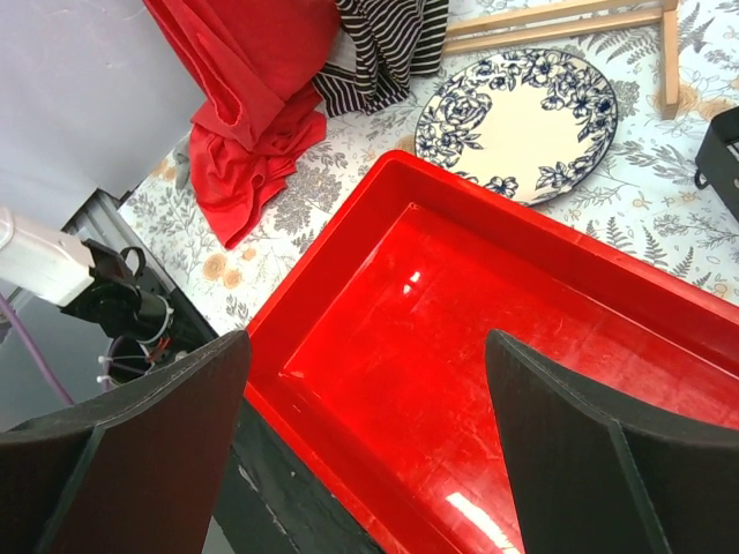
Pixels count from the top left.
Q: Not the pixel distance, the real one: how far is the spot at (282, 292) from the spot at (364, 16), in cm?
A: Approx. 32.8 cm
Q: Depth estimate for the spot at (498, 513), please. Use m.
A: Approx. 0.384 m
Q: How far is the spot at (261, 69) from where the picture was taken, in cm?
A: Approx. 51.8 cm
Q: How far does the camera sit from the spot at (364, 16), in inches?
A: Approx. 20.2 in
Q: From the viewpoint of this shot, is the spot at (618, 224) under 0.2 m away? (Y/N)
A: N
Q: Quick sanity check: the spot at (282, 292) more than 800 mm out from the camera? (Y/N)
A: N
